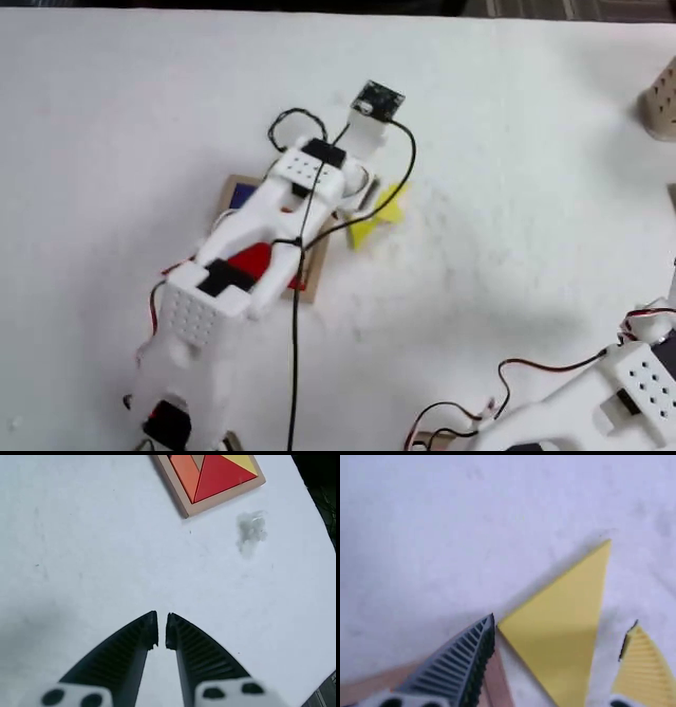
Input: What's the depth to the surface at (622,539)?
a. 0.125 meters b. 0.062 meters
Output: a
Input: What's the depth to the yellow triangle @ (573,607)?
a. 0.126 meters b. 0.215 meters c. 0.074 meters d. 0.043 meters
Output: a
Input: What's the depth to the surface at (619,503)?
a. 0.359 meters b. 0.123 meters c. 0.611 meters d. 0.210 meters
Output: b
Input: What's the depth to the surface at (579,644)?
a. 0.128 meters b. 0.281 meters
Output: a
